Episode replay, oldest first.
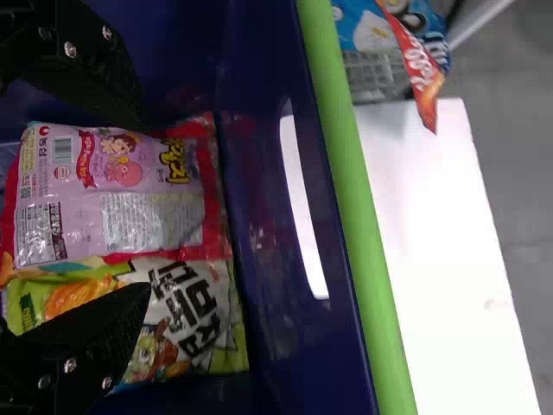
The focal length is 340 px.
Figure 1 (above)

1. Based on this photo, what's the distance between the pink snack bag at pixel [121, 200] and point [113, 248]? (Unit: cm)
5.0 centimetres
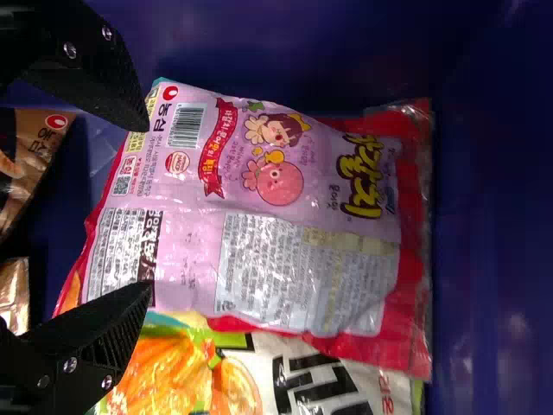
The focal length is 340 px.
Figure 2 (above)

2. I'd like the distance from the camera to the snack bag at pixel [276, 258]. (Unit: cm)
19.3 centimetres
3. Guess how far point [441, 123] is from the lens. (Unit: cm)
22.9 centimetres
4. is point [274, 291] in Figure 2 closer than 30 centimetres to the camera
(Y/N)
Y
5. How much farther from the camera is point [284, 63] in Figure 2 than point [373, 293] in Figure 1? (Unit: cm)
8.3 centimetres
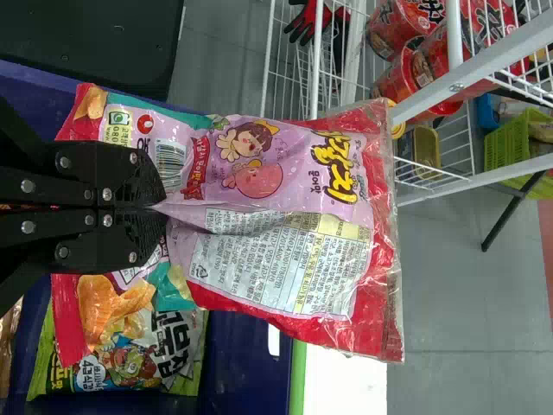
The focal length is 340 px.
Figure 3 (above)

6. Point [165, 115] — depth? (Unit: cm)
19.2 centimetres
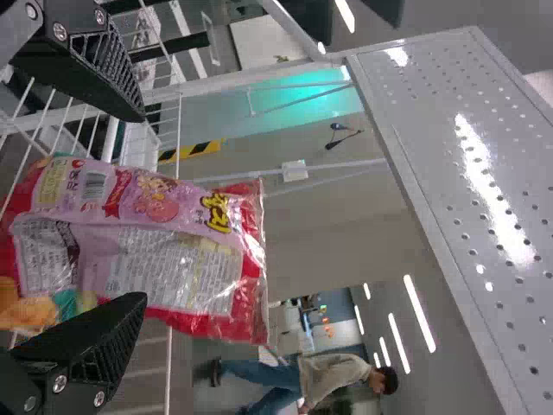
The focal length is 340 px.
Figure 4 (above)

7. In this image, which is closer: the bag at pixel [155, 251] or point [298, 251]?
The bag at pixel [155, 251]
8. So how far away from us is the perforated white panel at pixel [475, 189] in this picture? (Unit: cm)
33.5 centimetres
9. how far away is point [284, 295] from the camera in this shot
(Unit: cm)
205.8 centimetres
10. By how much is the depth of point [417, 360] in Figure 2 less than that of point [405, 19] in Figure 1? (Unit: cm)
25.7 centimetres
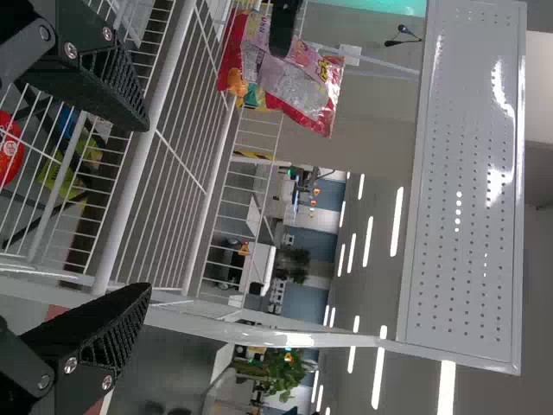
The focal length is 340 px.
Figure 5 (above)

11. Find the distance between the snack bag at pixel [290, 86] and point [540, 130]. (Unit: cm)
169.5 centimetres
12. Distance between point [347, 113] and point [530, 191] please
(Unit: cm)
139.8 centimetres
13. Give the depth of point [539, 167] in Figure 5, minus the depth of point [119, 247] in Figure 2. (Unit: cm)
168.4 centimetres
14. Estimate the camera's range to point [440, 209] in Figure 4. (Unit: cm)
32.8 centimetres
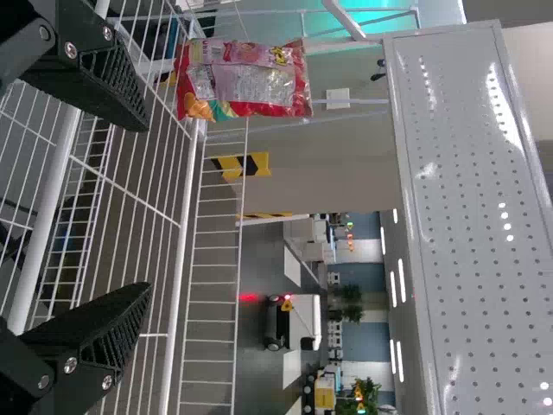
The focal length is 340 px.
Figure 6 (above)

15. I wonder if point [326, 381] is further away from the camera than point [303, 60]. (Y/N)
Y
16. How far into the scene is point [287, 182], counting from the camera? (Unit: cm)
191.1 centimetres
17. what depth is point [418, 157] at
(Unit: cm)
51.5 centimetres
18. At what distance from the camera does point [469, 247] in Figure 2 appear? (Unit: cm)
18.9 centimetres
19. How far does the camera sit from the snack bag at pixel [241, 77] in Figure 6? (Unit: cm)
53.7 centimetres
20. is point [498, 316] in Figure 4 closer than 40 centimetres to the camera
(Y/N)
Y
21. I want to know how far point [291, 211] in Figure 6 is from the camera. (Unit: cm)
235.5 centimetres
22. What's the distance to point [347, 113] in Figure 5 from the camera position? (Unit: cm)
173.4 centimetres
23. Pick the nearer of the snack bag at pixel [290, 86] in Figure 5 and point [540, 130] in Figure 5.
The snack bag at pixel [290, 86] in Figure 5
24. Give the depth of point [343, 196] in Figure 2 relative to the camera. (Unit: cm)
20.9 centimetres
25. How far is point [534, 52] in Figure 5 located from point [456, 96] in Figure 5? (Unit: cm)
166.3 centimetres
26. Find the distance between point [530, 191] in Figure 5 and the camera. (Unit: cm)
217.2 centimetres
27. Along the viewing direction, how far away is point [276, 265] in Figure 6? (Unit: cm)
574.6 centimetres
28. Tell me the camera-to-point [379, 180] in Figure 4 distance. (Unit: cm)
156.5 centimetres
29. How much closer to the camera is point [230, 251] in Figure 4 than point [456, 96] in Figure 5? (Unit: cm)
33.9 centimetres
